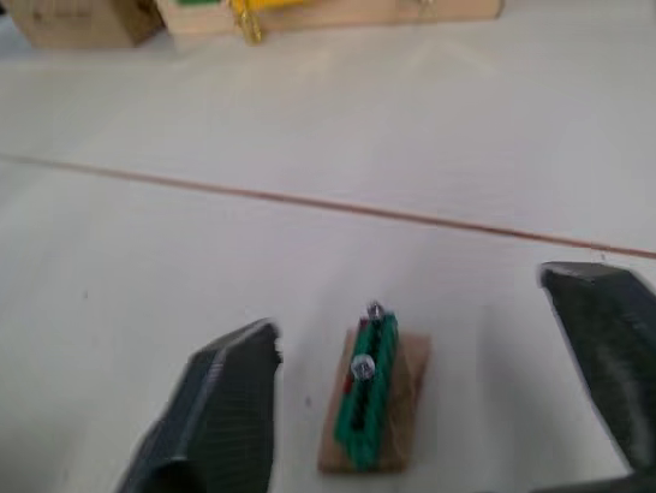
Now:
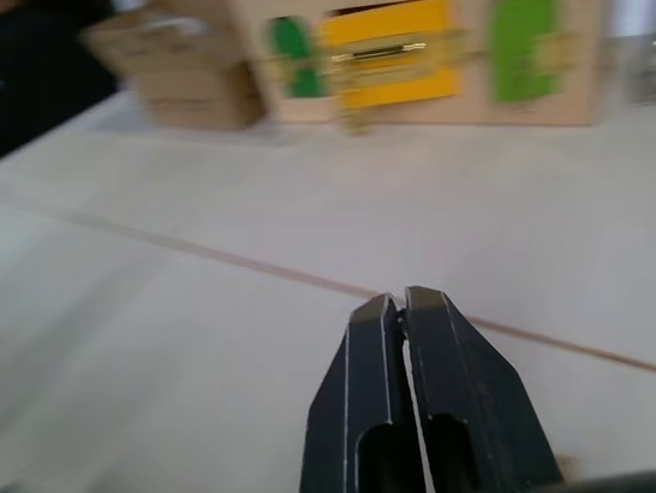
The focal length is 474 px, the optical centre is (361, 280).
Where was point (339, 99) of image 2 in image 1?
[231, 2]
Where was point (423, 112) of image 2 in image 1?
[326, 14]
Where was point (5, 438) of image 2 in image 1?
out of view
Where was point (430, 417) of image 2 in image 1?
on the gripper
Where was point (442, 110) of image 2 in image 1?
[346, 9]
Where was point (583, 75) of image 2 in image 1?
out of view
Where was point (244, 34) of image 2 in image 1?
out of view
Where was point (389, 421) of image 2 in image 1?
on the gripper
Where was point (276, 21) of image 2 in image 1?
out of view
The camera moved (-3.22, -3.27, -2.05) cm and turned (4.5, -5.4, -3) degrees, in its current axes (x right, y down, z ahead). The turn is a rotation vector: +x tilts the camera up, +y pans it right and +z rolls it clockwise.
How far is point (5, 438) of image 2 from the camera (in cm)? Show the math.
Match in image 1: out of view, so can't triangulate
Estimated depth ~ 24.2 cm
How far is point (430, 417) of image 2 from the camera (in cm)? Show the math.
Match in image 1: it moves with the camera, so can't triangulate
Estimated depth ~ 6.4 cm
